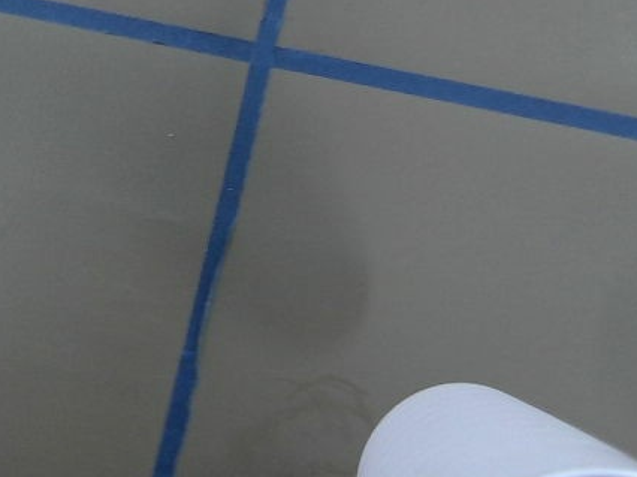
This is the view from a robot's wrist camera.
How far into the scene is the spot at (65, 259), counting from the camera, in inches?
12.2
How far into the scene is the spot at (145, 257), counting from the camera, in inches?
12.2
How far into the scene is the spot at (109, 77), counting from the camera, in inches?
12.4
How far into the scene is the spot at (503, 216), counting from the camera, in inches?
12.1
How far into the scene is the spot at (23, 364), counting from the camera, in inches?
12.1
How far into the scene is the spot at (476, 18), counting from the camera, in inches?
12.3
